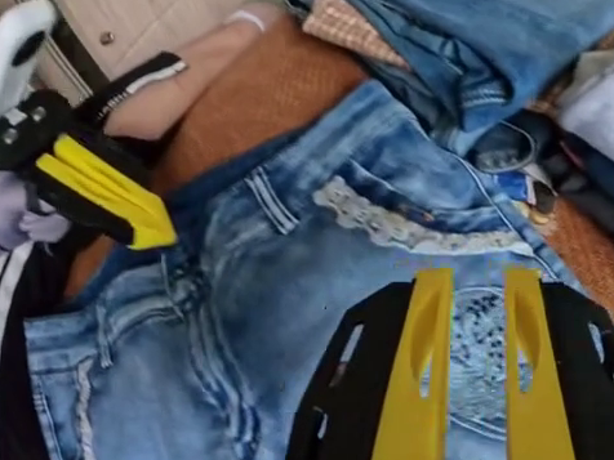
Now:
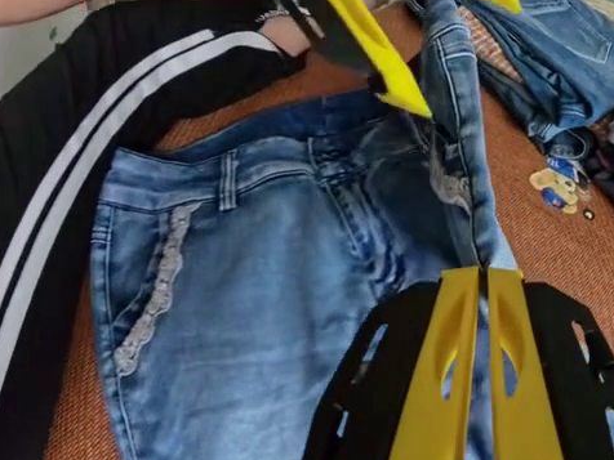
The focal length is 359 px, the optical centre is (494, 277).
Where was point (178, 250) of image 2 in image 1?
[86, 413]
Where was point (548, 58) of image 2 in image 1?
[441, 20]
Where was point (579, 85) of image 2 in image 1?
[492, 48]
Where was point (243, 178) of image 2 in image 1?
[109, 329]
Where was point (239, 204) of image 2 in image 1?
[113, 359]
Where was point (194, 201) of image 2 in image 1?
[87, 357]
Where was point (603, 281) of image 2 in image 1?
hidden
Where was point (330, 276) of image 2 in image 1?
[190, 442]
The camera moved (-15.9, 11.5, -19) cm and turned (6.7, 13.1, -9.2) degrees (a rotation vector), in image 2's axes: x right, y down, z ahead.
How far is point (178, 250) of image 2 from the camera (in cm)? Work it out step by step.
Same point in image 1: (86, 413)
Lens distortion: too large to triangulate
Estimated depth ~ 28.4 cm
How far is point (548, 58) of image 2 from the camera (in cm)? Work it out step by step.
Same point in image 1: (441, 20)
Lens distortion: too large to triangulate
Estimated depth ~ 47.5 cm
